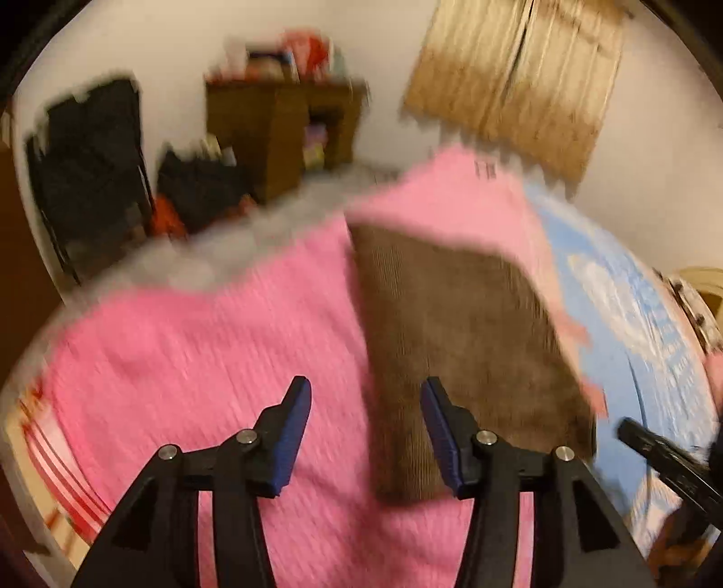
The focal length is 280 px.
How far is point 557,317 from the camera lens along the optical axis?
304mm

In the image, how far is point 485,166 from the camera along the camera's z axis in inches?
36.05

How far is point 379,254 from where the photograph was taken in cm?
23.4

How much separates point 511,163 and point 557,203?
3.298 ft

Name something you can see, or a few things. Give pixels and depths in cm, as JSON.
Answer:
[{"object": "pink blanket", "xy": [204, 353], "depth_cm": 16.3}, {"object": "folded brown cloth", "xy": [461, 344], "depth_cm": 19.7}]

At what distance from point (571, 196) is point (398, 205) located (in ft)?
6.838

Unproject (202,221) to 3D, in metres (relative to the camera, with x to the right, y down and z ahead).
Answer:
(-0.758, -0.426, 1.106)

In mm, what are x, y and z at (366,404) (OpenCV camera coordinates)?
(3, 59, 169)

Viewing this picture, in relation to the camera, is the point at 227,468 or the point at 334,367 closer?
the point at 227,468

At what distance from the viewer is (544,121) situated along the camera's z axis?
50.56 inches

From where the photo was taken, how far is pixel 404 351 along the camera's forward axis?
17.5 centimetres

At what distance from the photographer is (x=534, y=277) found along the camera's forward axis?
35.9cm

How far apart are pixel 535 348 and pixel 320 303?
19.2 cm

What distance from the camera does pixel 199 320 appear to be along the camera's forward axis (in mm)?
181

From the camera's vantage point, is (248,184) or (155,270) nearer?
(155,270)

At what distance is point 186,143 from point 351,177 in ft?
4.157

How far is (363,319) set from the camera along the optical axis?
8.72 inches
